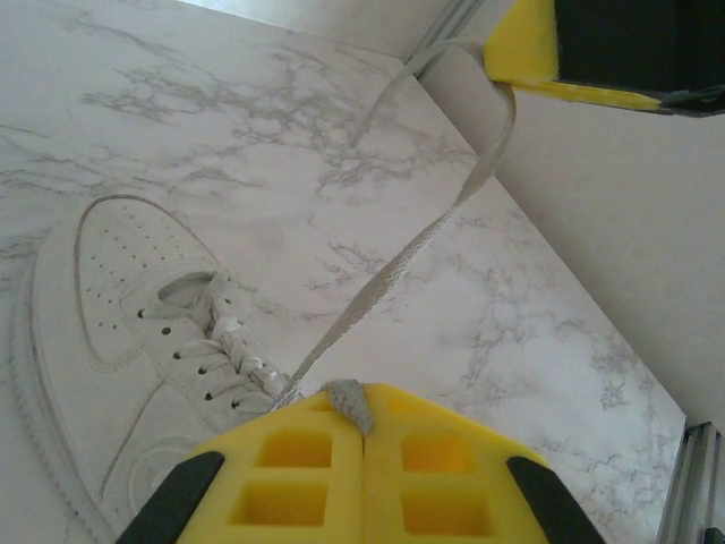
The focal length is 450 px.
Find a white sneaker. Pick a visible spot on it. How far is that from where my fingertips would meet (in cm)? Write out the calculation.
Where the fingertips would meet: pixel (365, 408), depth ≈ 9.5 cm
White sneaker: pixel (139, 363), depth ≈ 18.3 cm
Forward = object depth − fingertip depth = 18.3 − 9.5 = 8.8 cm
Right of the fingertips ≈ -9.3 cm
Down from the fingertips ≈ 0.9 cm
Distance = √(forward² + right² + down²) = √(8.8² + (-9.3)² + 0.9²) = 12.8 cm
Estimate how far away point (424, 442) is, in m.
0.072
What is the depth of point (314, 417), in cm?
7.6
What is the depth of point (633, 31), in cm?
12.7
